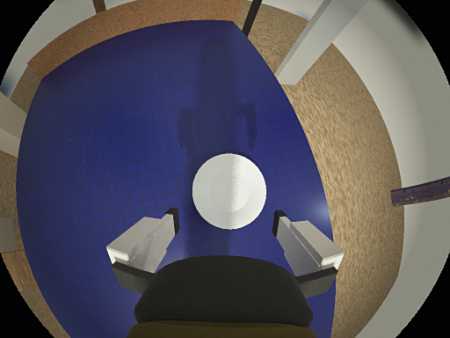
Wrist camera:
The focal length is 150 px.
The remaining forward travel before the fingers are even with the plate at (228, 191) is 131 mm.
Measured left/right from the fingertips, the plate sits 4 mm to the right.
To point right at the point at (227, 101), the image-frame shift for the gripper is up.
